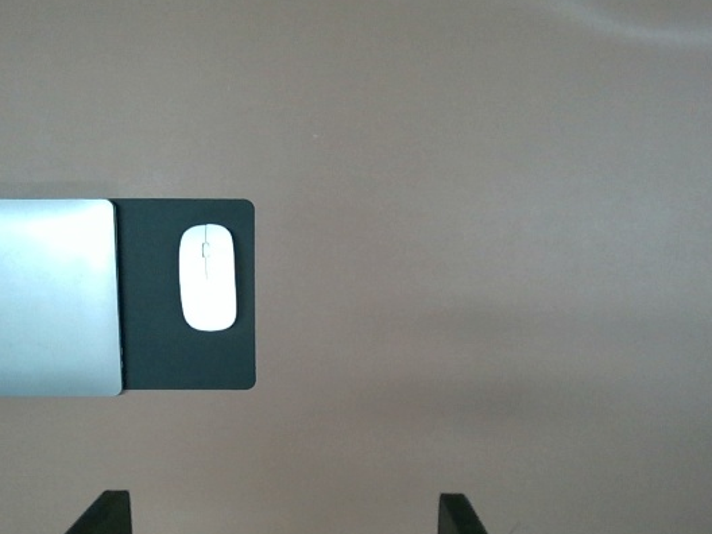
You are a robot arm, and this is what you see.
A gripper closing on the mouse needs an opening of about 0.057 metres.
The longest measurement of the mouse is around 0.114 metres.
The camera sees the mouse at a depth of 0.553 metres.
